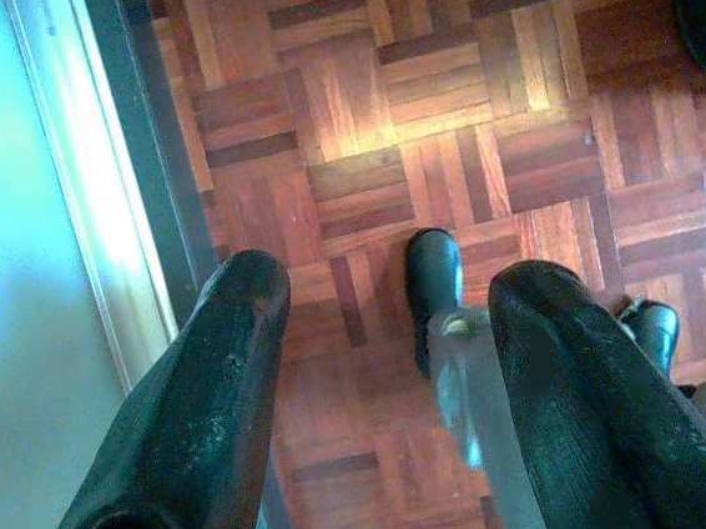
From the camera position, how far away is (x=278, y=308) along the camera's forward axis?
8.8 centimetres

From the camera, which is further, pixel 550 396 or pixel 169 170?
pixel 169 170

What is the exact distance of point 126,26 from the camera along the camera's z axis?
547mm

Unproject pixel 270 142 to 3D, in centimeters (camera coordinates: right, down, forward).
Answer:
(-10.6, -15.4, 63.4)

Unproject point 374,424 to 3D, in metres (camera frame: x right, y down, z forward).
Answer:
(0.029, 0.217, 0.684)

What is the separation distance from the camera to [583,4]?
0.614 metres

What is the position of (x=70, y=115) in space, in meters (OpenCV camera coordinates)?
(-0.308, -0.162, 0.540)

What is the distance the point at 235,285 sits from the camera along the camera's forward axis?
8.2cm

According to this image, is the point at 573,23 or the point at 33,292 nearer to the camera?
the point at 33,292

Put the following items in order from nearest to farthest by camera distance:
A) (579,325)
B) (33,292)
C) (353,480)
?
(579,325)
(33,292)
(353,480)

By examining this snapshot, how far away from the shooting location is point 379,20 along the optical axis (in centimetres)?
61.4

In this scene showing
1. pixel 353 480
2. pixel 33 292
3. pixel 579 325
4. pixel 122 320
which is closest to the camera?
pixel 579 325

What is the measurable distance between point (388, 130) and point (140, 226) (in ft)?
1.054

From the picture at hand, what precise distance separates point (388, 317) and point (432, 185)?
0.594ft

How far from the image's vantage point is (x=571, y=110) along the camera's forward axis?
0.631 m

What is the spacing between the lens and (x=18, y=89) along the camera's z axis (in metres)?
0.490

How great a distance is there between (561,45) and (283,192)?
15.58 inches

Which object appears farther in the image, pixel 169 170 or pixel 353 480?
pixel 353 480

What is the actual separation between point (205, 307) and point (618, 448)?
0.195 feet

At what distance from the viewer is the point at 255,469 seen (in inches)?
2.78

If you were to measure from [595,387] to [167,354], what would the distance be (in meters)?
0.059

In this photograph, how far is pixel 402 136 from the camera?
0.634m

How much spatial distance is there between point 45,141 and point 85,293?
0.164 m
